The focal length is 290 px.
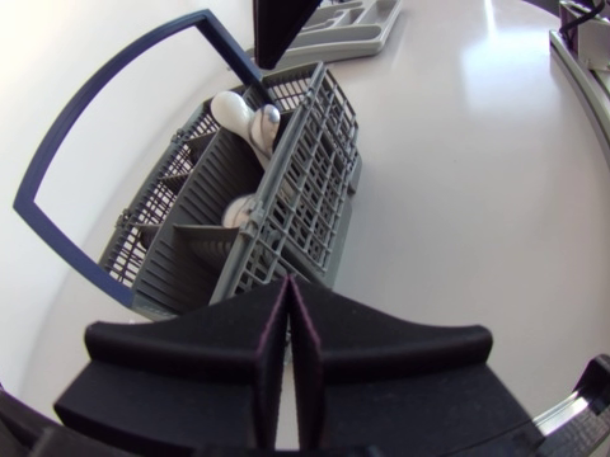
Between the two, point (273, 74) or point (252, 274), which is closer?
point (252, 274)

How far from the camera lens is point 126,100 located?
59.5 centimetres

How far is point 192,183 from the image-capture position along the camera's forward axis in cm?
21.9

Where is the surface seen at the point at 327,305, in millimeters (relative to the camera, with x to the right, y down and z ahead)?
(6, 19, 70)

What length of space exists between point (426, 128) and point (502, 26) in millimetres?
341

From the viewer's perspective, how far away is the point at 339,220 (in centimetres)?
24.0

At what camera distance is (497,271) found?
0.580 feet

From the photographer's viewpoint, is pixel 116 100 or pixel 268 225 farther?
pixel 116 100

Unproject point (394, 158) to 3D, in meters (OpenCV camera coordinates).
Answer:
(0.093, -0.071, 0.279)

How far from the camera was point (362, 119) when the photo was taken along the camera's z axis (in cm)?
33.5

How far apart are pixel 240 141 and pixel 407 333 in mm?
236

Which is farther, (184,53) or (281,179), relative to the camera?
(184,53)

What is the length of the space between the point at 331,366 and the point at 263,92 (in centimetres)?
25.4

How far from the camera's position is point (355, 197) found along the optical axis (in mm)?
274

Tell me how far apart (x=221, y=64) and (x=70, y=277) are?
0.812 meters

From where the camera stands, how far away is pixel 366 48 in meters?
0.405

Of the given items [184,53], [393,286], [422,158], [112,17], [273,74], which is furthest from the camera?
[184,53]

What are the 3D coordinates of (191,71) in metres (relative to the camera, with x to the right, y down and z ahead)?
(-0.351, -0.485, 0.749)

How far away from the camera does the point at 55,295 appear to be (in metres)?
0.475

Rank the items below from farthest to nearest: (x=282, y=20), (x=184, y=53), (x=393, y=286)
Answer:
(x=184, y=53), (x=393, y=286), (x=282, y=20)

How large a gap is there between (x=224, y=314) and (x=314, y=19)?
80.2cm

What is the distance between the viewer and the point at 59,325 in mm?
402

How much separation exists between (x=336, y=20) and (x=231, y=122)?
457 millimetres
